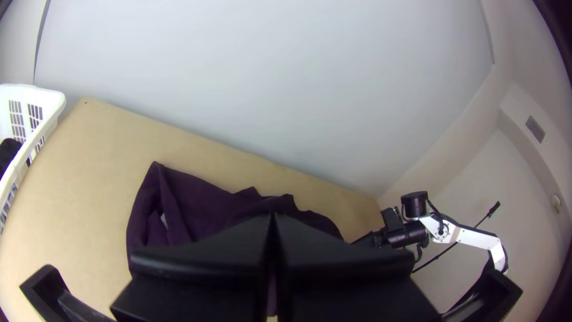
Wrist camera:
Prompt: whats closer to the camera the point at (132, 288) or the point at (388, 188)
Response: the point at (132, 288)

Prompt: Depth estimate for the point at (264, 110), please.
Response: 61.8 cm

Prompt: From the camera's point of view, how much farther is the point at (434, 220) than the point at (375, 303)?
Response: 32.0 cm

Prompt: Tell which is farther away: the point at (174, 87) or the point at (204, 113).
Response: the point at (204, 113)

